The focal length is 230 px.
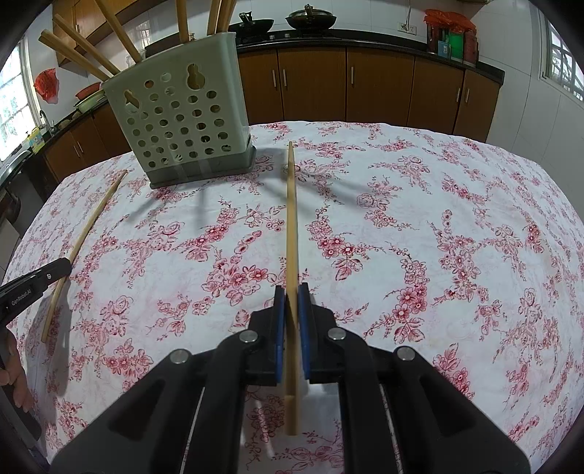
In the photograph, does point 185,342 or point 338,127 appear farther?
point 338,127

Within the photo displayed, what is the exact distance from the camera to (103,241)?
0.18m

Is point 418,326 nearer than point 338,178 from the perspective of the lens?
Yes

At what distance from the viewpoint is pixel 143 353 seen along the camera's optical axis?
108 mm

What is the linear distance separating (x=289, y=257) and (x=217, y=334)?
6.6 centimetres

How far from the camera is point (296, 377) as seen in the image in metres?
0.10

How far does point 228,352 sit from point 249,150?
20.7 cm

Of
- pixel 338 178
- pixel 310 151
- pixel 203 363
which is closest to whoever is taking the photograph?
pixel 203 363

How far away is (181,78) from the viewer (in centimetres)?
13.5

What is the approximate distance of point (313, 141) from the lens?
258mm

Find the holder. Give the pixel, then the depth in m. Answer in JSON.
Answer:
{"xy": [179, 120], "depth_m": 0.170}

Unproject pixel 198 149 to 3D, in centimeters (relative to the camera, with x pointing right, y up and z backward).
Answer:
(-9.1, 8.8, -19.8)

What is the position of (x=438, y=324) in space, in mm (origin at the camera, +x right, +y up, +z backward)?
(90, -53, -108)

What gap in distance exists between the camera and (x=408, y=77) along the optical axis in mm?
937

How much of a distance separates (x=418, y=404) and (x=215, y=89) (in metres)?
0.23

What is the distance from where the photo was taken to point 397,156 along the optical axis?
23.2cm

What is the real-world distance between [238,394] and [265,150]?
0.25 metres

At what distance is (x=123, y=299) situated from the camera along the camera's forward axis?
134 mm
